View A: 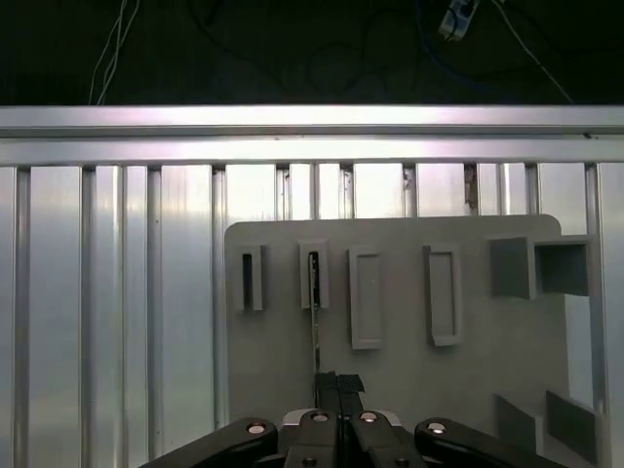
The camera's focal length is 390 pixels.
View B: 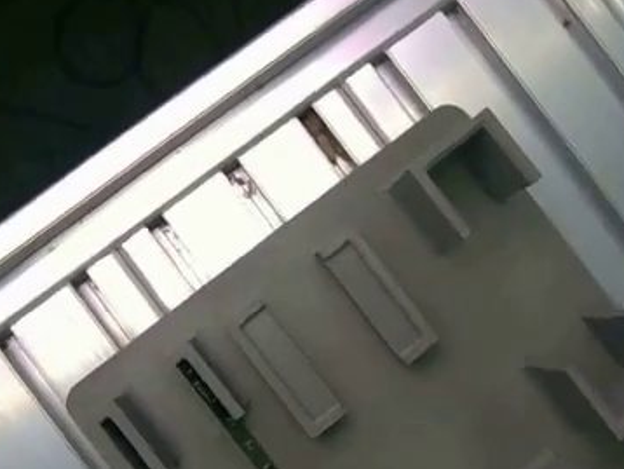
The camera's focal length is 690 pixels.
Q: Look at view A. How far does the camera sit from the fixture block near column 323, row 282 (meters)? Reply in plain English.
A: Roughly 0.212m.
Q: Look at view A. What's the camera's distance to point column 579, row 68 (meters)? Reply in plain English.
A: About 1.114m from the camera.
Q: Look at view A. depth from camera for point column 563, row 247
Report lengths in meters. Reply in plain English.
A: I'd estimate 0.215m.
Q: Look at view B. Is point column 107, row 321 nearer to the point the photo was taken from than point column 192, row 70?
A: Yes.
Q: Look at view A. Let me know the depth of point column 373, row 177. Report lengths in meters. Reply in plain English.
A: Maybe 0.243m.
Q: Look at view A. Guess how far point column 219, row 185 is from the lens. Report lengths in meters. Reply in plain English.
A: The depth is 0.244m.
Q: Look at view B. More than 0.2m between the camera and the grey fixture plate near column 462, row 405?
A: Yes.
